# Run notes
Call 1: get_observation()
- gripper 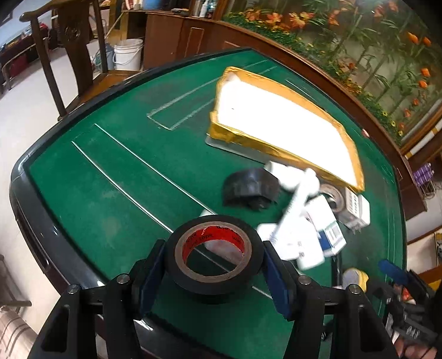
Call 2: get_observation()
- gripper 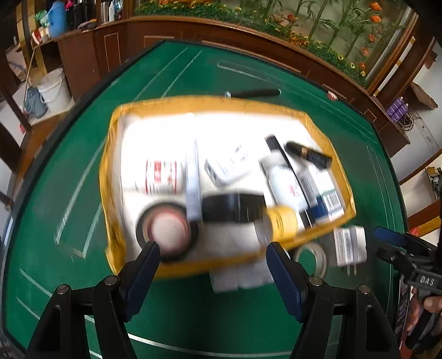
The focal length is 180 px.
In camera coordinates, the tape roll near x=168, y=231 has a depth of 16.8 cm.
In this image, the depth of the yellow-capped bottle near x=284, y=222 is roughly 16.8 cm.
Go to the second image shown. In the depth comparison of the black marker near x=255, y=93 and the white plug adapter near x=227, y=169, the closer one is the white plug adapter.
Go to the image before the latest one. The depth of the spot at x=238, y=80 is 32.3 cm.
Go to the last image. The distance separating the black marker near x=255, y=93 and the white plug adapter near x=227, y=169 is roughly 21.6 cm.
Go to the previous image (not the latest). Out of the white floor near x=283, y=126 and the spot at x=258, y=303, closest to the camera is the spot at x=258, y=303.
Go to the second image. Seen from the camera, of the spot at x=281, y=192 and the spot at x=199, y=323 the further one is the spot at x=281, y=192.
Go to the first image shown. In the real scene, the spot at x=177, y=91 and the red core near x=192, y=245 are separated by 28.7 cm, point to point.
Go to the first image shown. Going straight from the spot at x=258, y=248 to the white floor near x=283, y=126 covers 27.8 cm.
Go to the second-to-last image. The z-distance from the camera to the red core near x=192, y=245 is 11.1 cm.
